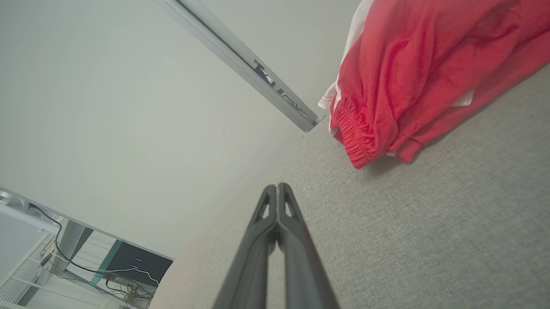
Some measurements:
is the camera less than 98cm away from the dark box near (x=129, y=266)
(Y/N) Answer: N.
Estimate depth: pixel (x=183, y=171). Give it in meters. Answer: About 0.794m from the camera.
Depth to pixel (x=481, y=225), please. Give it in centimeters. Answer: About 12.3cm from the camera.
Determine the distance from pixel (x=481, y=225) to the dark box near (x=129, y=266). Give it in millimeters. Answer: Straight line: 1770mm.
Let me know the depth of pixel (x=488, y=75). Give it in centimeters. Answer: Its depth is about 16.0cm.
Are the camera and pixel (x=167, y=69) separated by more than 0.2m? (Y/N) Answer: Y.
